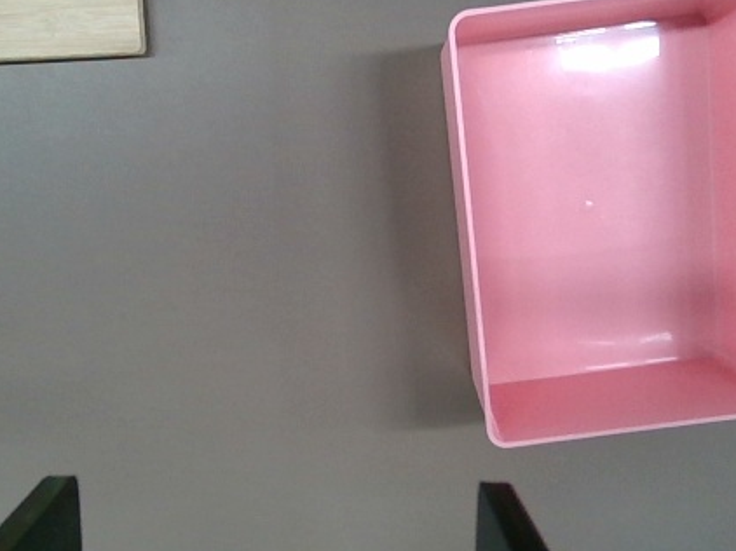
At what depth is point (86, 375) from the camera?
59.5cm

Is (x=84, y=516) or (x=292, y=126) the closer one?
(x=292, y=126)

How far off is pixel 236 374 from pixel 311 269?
4.60 inches

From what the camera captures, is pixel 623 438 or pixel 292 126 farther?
pixel 623 438

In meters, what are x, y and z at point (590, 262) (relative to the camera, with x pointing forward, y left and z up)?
(0.601, -0.193, 0.012)

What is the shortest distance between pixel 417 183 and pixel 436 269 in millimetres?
77

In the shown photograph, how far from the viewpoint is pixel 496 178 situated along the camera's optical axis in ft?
1.906

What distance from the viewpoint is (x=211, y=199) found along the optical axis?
57.1cm

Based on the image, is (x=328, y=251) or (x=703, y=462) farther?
(x=703, y=462)

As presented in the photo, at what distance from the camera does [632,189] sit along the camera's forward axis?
1.935ft

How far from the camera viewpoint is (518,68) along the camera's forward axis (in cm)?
56.4

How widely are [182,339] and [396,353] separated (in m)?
0.191

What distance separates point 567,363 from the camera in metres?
0.619

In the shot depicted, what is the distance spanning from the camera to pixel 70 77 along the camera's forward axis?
0.543 meters

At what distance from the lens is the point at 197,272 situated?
1.913 feet

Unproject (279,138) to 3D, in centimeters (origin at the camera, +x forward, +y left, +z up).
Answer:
(56.4, 7.5, 11.6)

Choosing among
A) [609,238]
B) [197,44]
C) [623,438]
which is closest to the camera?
[197,44]

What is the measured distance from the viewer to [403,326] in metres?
0.604

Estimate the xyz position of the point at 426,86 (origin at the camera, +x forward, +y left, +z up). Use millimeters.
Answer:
(562, -48, 159)

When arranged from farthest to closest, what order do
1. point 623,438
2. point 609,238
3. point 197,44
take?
point 623,438 → point 609,238 → point 197,44

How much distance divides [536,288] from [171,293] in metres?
0.320

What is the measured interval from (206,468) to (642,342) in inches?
16.16

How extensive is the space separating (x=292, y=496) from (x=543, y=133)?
0.396 m
